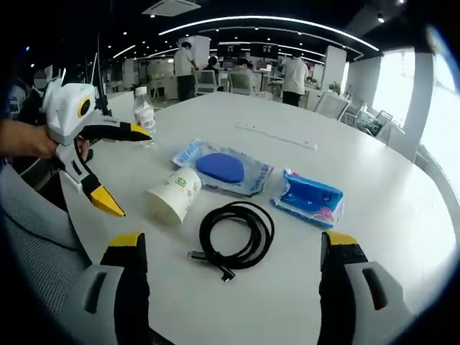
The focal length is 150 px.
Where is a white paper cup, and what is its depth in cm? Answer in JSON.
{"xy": [172, 193], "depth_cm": 19.8}
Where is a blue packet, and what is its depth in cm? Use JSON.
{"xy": [311, 199], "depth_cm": 25.4}
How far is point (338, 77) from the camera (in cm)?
348.7
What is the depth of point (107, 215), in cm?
20.7
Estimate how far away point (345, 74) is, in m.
3.379
